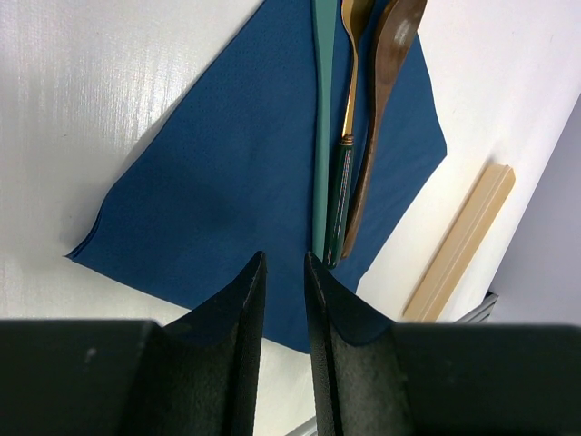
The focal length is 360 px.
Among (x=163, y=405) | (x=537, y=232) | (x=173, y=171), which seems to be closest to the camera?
(x=163, y=405)

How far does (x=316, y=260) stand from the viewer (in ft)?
0.466

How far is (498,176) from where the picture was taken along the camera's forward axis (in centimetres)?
37.4

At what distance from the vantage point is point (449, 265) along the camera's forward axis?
37.8 centimetres

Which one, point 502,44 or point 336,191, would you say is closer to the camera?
point 336,191

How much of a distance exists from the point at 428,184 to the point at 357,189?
115 mm

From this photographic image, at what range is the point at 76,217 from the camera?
0.401ft

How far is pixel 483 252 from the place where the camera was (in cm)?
51.7

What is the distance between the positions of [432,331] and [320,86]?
15.5 centimetres

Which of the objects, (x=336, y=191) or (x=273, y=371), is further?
(x=273, y=371)

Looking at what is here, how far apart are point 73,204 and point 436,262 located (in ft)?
1.169

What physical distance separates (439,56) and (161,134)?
0.198 meters

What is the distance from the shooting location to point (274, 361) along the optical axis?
0.817ft

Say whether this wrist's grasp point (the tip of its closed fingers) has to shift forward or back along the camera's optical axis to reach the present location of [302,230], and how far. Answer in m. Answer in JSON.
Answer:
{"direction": "forward", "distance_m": 0.059}

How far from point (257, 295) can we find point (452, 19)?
228mm

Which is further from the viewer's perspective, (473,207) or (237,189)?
(473,207)

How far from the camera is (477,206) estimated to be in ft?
1.241

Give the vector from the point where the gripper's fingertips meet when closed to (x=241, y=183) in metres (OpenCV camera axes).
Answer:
(-0.019, -0.035, 0.014)

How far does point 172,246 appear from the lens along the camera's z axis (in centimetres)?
15.1

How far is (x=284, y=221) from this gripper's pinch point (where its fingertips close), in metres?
0.048

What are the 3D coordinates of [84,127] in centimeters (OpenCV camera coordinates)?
(-6.6, -3.0, 11.4)

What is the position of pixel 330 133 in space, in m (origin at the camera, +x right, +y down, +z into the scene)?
(0.021, -0.046, 0.190)

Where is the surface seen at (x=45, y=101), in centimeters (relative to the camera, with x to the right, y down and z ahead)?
(-7.3, -3.5, 10.4)

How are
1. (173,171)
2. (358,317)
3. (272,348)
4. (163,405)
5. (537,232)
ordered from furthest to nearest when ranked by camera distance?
(537,232), (272,348), (173,171), (358,317), (163,405)

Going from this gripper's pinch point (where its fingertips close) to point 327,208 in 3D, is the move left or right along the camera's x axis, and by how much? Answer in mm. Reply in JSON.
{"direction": "right", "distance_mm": 24}

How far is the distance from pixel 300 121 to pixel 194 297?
10.0cm

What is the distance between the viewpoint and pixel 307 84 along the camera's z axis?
0.167 m
